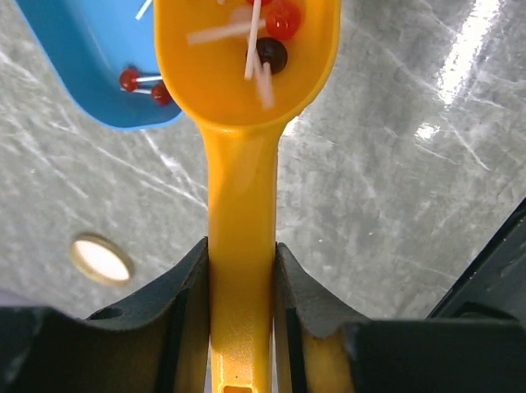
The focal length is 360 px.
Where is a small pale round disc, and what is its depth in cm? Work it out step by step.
Position in the image: (96, 256)
Endpoints: (72, 245), (132, 275)
Apparent size = √((132 - 72)² + (275 - 245)²) = 67 px
Actual size ≈ 8.6 cm
Depth = focal length · actual size / apparent size = 360 · 8.6 / 67 = 46.2 cm
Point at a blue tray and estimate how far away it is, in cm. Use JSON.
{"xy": [86, 28], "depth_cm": 24.9}
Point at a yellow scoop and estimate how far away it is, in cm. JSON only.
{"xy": [202, 74], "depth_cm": 12.2}
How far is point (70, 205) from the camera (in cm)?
40.4
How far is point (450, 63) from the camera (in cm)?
20.1
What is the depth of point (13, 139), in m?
0.36
